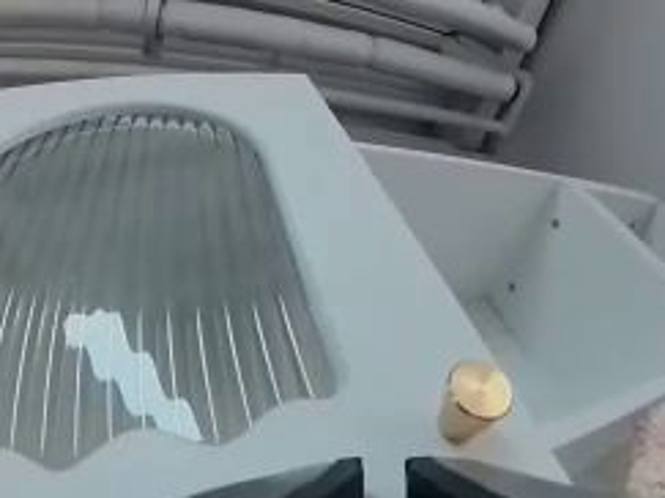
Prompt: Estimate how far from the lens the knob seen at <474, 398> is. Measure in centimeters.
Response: 10

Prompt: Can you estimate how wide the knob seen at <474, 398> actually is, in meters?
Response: 0.02

